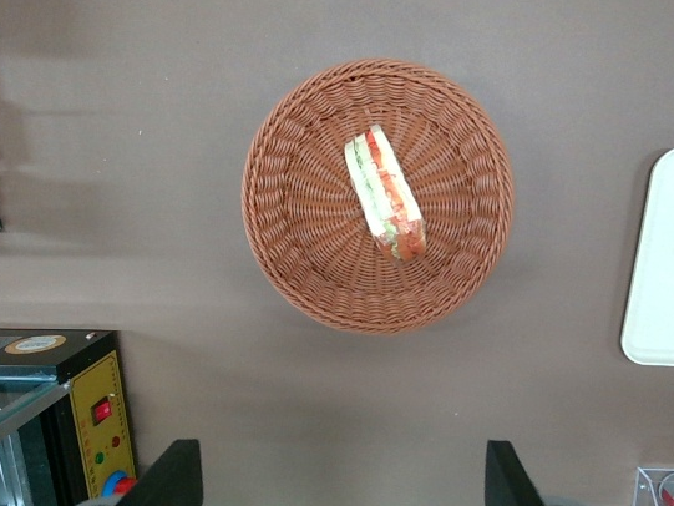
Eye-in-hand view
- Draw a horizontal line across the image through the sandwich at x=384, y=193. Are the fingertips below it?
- Yes.
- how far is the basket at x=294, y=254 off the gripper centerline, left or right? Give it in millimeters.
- From here, 91 mm to the left.
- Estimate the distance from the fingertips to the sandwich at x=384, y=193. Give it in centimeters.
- That's about 34.1 cm.
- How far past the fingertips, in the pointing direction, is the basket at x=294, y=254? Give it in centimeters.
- 42.2 cm or so.
